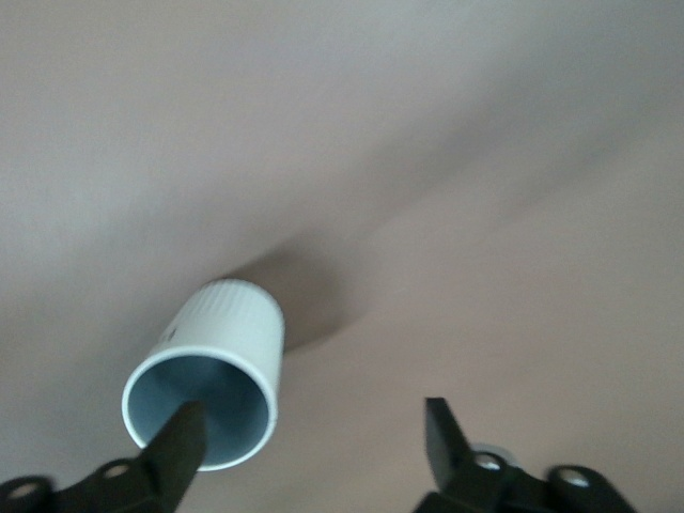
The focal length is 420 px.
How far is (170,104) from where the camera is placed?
25.7 centimetres

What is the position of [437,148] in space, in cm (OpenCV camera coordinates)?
(6.1, -7.3, 27.3)

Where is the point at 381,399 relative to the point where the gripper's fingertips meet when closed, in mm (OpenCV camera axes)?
(41, 56, 175)

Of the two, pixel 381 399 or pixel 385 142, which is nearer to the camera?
pixel 385 142

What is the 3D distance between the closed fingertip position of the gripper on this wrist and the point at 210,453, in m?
0.09

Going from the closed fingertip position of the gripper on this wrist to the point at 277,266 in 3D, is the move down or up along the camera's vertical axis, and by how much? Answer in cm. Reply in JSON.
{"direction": "up", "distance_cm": 5.4}

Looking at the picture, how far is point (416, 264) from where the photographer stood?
30.1cm

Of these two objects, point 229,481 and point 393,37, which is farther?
point 229,481

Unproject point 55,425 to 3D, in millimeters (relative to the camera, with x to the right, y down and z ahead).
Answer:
(-231, 134, 327)

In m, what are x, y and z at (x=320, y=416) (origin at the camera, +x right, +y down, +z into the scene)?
(-0.020, 0.131, 0.341)

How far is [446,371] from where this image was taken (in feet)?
1.09

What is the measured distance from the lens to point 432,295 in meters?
0.31

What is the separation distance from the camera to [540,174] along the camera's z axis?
0.28 m

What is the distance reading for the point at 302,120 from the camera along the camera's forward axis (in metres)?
0.26

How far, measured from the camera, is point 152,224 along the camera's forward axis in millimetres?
279

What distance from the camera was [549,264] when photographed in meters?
0.30

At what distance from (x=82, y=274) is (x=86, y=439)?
0.15 meters

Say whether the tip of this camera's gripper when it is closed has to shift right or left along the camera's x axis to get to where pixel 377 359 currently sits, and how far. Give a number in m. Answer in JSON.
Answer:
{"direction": "right", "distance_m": 0.037}

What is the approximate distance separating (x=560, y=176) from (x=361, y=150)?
0.14 metres

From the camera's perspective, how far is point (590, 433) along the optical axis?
1.167ft

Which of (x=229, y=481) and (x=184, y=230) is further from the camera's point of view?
(x=229, y=481)

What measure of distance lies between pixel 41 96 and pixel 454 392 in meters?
0.36

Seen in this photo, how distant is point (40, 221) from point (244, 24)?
0.609 feet

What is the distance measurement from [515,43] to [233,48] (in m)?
0.17

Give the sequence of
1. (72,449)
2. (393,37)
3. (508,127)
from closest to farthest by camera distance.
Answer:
(393,37) < (508,127) < (72,449)

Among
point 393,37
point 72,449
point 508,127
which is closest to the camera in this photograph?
point 393,37

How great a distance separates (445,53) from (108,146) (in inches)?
8.62
